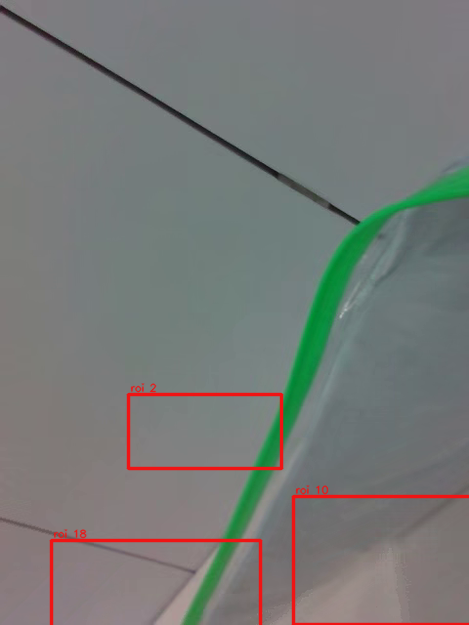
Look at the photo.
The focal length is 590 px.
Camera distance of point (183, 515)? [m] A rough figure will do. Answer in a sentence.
In this image, the depth of point (183, 515) is roughly 0.62 m.
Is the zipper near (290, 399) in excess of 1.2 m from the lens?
No
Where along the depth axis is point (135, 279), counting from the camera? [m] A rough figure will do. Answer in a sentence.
The range from the camera to point (135, 279) is 0.46 m.
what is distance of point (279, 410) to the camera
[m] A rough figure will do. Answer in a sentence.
Point (279, 410) appears at a camera distance of 0.55 m.
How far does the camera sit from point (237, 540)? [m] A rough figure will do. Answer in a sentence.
The distance between the lens and point (237, 540) is 0.60 m.
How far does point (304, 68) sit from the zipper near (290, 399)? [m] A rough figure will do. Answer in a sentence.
The distance of the zipper near (290, 399) from point (304, 68) is about 0.28 m.
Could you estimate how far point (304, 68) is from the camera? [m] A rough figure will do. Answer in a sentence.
The estimated depth of point (304, 68) from the camera is 0.39 m.
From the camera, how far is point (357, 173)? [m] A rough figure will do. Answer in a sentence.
The picture puts point (357, 173) at a depth of 0.44 m.
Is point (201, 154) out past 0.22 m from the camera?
Yes
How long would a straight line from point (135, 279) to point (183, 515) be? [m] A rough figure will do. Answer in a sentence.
The real-world distance between point (135, 279) and point (183, 515) is approximately 0.29 m.
